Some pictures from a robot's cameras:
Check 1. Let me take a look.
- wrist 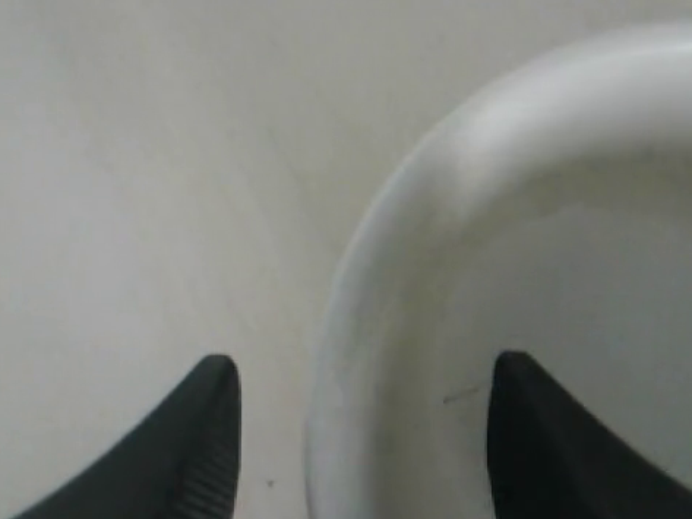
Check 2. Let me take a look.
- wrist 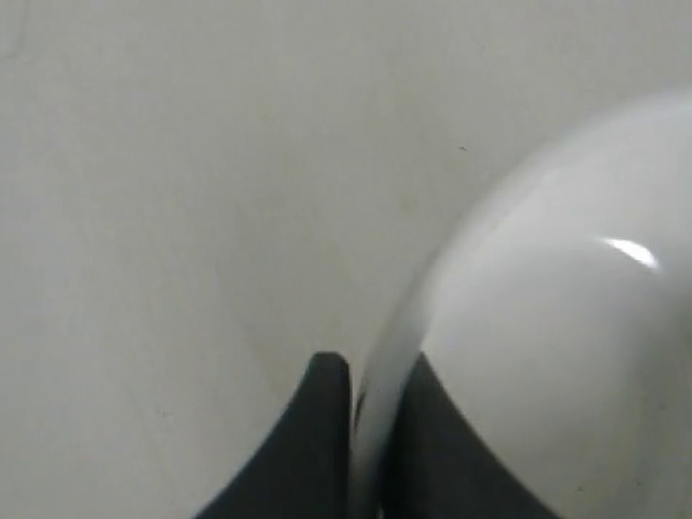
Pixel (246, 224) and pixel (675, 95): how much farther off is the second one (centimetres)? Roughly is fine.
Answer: 4
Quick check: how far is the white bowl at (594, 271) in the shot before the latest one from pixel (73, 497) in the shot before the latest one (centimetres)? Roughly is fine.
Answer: 12
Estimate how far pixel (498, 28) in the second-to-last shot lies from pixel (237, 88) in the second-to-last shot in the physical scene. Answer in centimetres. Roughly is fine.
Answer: 6
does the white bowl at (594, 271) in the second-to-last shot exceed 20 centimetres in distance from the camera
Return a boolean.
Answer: False
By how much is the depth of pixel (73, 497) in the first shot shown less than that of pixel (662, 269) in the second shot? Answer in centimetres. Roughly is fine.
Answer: 7
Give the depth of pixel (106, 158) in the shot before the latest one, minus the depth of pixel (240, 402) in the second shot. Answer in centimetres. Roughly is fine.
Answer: -10
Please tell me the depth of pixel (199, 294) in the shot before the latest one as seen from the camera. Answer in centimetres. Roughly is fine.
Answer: 15
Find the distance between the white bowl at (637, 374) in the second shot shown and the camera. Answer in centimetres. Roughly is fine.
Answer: 15
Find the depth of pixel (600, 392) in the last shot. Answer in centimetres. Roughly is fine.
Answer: 15
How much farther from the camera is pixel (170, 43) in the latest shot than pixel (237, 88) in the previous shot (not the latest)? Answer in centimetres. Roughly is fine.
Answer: 11
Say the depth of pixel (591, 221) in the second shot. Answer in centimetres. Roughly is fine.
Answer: 14
